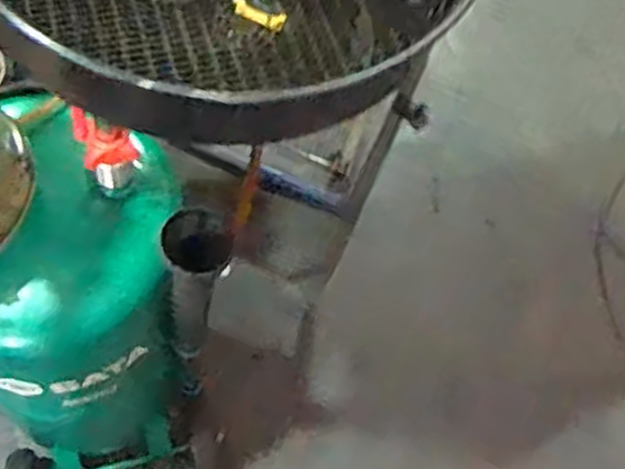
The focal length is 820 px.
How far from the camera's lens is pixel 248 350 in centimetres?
174.7

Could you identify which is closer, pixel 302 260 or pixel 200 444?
pixel 200 444

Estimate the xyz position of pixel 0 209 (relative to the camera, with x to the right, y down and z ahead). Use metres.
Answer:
(-0.331, -0.026, 0.846)

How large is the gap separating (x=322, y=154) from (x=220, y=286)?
0.36 metres

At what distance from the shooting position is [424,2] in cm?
66.0

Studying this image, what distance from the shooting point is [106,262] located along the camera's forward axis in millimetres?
982

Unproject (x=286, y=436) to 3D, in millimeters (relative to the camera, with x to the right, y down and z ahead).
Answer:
(-56, 407, 1695)

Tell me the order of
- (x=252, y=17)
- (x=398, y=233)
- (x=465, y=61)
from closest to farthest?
(x=252, y=17), (x=398, y=233), (x=465, y=61)

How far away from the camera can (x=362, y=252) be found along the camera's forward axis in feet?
5.96

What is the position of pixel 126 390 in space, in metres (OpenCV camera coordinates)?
(-0.336, 0.281, 1.480)

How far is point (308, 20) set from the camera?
638mm

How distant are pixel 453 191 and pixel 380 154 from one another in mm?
191

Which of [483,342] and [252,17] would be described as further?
[483,342]

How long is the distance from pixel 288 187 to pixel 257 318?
0.943 ft

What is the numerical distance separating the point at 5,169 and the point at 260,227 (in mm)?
971

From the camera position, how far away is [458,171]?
198.9cm

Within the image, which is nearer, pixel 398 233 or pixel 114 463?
pixel 114 463

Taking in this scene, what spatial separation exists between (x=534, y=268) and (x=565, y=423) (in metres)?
0.34

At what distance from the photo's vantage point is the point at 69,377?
3.514 feet

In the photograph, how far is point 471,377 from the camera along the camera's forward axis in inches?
71.36

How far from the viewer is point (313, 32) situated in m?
0.63

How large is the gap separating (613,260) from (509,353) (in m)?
0.32

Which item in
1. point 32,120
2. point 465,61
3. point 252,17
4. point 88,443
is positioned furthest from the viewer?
point 465,61
